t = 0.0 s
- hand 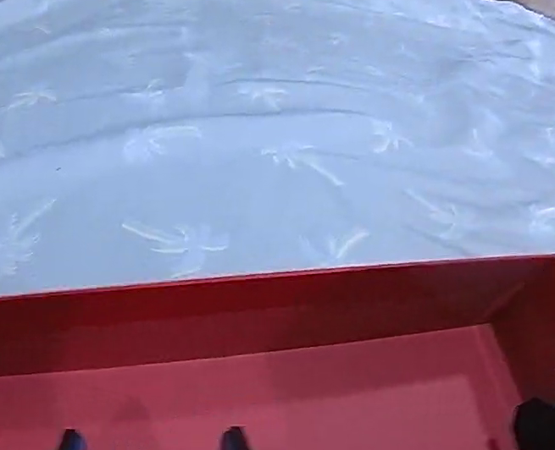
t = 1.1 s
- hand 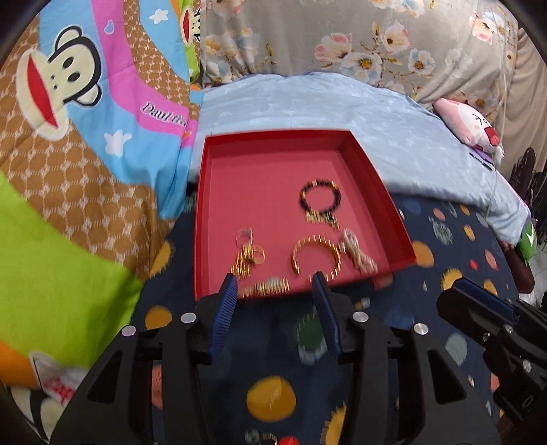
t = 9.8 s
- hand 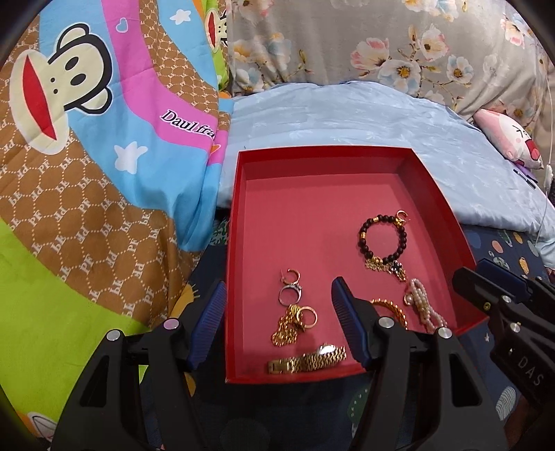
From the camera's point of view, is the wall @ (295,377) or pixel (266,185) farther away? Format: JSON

{"value": "pixel (266,185)"}

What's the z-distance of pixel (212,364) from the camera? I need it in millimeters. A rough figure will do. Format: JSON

{"value_mm": 158}

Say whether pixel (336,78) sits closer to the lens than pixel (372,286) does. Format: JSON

{"value": false}

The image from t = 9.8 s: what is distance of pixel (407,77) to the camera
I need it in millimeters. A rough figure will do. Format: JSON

{"value_mm": 672}

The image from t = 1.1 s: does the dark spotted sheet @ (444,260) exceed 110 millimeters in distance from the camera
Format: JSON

{"value": true}

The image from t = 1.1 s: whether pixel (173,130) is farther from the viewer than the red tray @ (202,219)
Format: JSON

{"value": true}

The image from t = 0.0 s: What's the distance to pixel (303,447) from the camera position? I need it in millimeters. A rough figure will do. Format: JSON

{"value_mm": 171}

